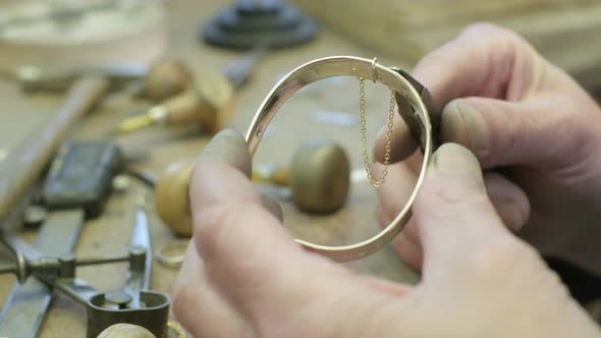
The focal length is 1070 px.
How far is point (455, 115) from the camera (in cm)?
34.1
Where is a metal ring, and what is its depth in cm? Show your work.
Position in the image: (359, 72)
Edges: (324, 58), (387, 243)
Size in pixels = √((387 - 324)² + (243 - 58)²) = 195 px
Physical size ≈ 6.1 cm
Depth = focal length · physical size / size in pixels = 1070 · 6.1 / 195 = 33.5 cm
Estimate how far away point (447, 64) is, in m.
0.385
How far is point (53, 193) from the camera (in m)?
0.403
